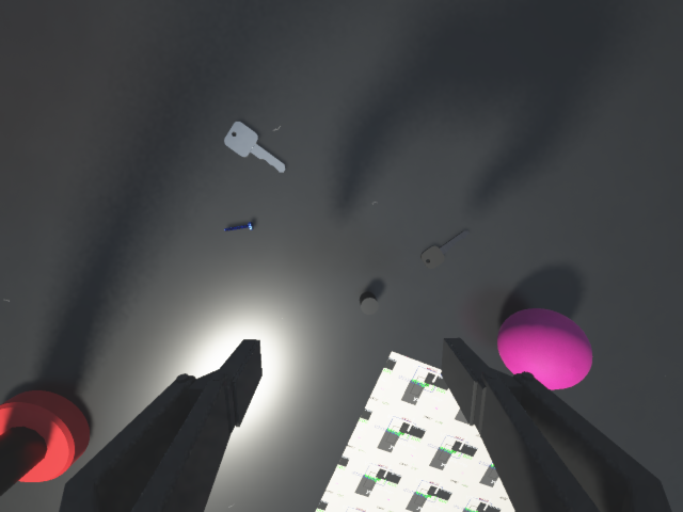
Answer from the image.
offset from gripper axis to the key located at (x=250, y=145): left 3.3 inches; up 5.2 inches
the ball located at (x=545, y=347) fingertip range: 6.4 inches
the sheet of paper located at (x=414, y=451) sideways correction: right 2.9 inches
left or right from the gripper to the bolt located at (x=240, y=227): left
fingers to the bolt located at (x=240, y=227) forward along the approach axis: 4.1 inches
